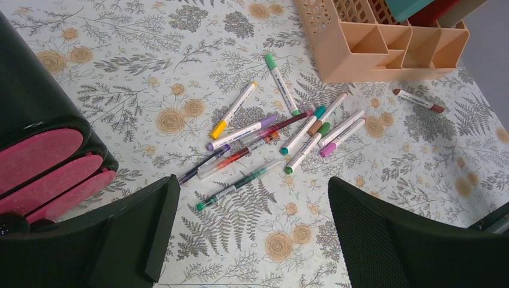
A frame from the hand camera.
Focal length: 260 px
How far is it, along the gripper's heading, from the fingertips to the markers at (270, 135)? A rough figure will do.
Answer: Around 20 cm
Camera view: the markers at (270, 135) left or right of the gripper?
Answer: Right
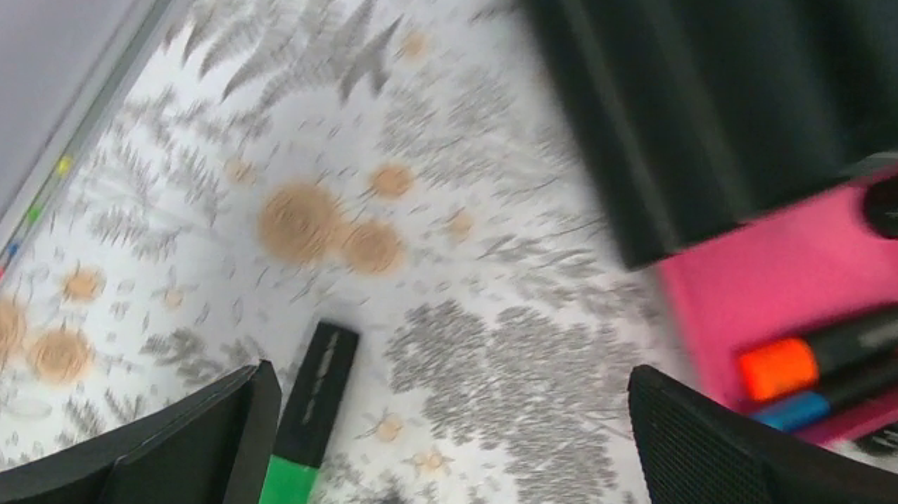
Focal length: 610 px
How far is it, along the gripper's heading, from the fingertips to the green cap at (289, 492)? A rough figure will do.
Answer: Around 4 cm
Camera view: the green cap at (289, 492) left or right of the gripper?
Answer: Left
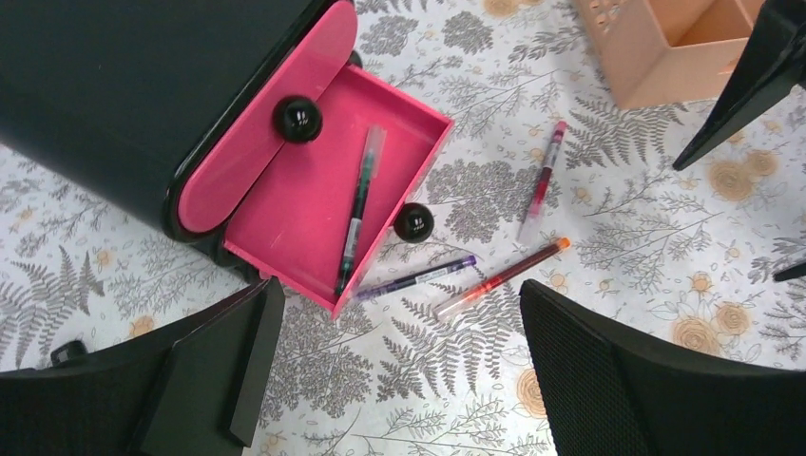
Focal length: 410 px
How far is it, along the gripper's heading, from the fingertips to the dark pen at (358, 211)? A rough figure will do.
Answer: Around 13 cm
Camera view: the purple pen at (414, 278) left or right of the gripper?
Answer: Right
